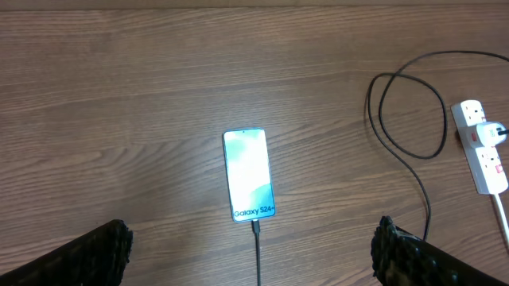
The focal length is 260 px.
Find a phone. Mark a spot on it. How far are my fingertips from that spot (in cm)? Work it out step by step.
Where the fingertips would meet: pixel (252, 234), depth ≈ 9.5 cm
Phone: pixel (246, 154), depth ≈ 45.9 cm
Ahead = object depth − fingertip depth = 45.9 − 9.5 = 36.4 cm
Right of the fingertips ≈ -1.4 cm
Down from the fingertips ≈ -1.4 cm
Straight-line distance = √(ahead² + right² + down²) = √(36.4² + (-1.4)² + (-1.4)²) = 36.5 cm
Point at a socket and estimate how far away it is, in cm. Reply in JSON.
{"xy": [483, 158], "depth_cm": 54.9}
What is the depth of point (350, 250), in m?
0.477
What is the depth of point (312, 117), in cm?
50.8
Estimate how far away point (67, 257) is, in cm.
6.6
